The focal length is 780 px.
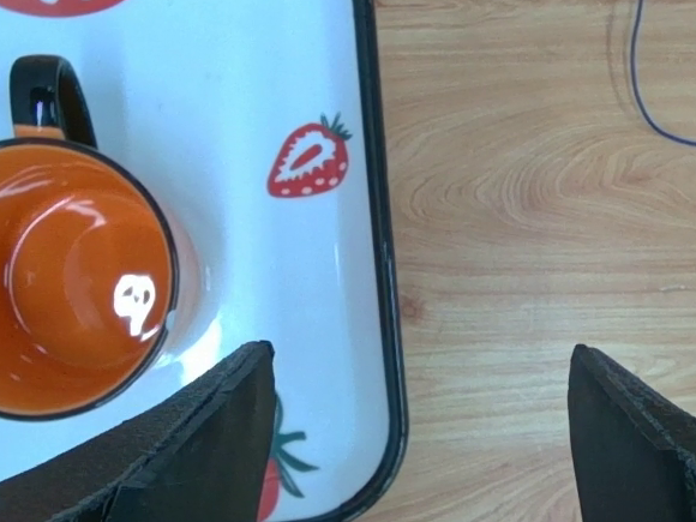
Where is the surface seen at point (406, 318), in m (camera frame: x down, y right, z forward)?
(0.026, 0.027, 0.354)

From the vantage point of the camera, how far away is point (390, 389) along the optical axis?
1.112 ft

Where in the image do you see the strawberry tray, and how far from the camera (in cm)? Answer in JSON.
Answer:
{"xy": [366, 100], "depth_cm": 34.2}

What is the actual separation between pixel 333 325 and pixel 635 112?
6.99 inches

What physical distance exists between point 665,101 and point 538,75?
0.215ft

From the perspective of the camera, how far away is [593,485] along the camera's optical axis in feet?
0.39

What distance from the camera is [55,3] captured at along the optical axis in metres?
0.34

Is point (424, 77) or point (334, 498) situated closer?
point (334, 498)

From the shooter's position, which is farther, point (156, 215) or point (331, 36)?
point (331, 36)

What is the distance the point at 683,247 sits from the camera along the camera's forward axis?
0.36 m

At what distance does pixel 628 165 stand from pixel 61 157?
249 mm

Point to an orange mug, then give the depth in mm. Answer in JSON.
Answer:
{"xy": [31, 279], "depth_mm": 330}

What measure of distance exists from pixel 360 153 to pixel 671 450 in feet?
0.89

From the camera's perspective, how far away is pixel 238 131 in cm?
34.6

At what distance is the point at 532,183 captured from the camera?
360 millimetres

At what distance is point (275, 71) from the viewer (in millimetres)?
347

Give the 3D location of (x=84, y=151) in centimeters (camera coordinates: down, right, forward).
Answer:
(-3.5, -8.3, 25.7)

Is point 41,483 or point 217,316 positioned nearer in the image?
point 41,483

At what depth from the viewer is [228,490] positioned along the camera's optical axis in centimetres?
11.3
